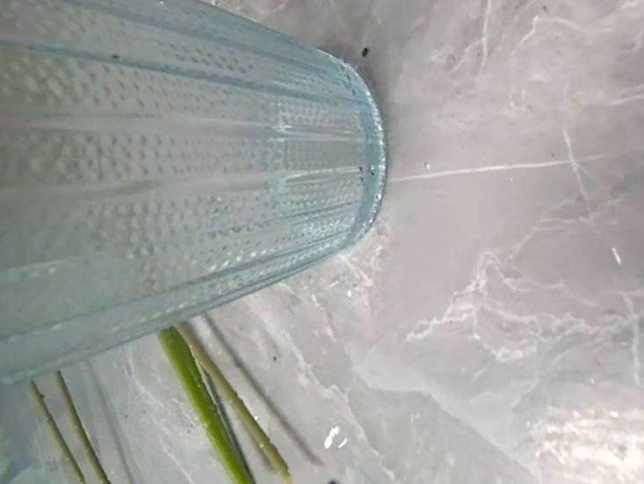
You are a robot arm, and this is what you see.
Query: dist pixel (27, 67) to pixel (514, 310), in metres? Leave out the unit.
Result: 0.118
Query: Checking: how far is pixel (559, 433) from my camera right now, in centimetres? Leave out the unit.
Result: 14.7
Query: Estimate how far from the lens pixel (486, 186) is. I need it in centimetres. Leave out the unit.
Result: 15.8
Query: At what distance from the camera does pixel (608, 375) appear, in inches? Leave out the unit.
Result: 5.3
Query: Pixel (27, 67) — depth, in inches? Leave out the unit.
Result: 4.8
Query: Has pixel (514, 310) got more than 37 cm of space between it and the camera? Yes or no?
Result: no
